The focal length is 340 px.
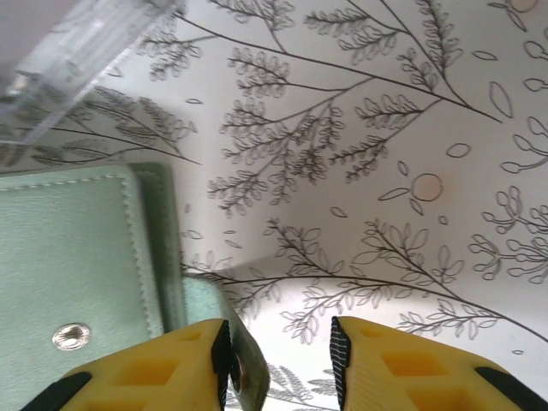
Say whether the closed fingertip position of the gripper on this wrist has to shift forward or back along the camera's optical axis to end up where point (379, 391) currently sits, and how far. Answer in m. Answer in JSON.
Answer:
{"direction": "back", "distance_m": 0.035}

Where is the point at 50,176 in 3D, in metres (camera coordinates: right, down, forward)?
(-0.062, -0.008, 0.090)

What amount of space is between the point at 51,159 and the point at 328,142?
3.86 inches

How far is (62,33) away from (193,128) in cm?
5.2

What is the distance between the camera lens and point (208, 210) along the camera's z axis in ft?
0.38

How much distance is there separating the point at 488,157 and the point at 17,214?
134mm

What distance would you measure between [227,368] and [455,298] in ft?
0.25

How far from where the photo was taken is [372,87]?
3.85 inches

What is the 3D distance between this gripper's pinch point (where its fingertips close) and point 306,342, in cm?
3.3

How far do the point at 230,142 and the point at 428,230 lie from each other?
6.9cm

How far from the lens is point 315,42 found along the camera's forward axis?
3.82 inches

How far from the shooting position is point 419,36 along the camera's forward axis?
0.305 feet

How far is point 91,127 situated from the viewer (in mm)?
114

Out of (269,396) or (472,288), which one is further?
(269,396)

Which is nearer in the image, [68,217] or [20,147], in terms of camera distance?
[68,217]

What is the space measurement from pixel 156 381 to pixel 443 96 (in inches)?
4.08

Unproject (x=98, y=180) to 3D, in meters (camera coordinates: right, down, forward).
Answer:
(-0.051, -0.007, 0.096)

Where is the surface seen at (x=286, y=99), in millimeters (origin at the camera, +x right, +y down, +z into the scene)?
(3, -32, 102)

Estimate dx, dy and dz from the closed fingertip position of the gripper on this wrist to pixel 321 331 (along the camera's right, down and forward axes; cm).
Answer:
(1.5, 1.0, 2.6)

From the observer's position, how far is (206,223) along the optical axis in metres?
0.12

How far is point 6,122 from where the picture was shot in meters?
0.12

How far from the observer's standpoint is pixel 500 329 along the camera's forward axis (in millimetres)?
109

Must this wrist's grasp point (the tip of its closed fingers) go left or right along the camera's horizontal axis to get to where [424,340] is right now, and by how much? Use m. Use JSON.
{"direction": "right", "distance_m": 0.032}

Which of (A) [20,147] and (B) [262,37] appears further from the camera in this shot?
(A) [20,147]

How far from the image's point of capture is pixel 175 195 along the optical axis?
0.377 ft
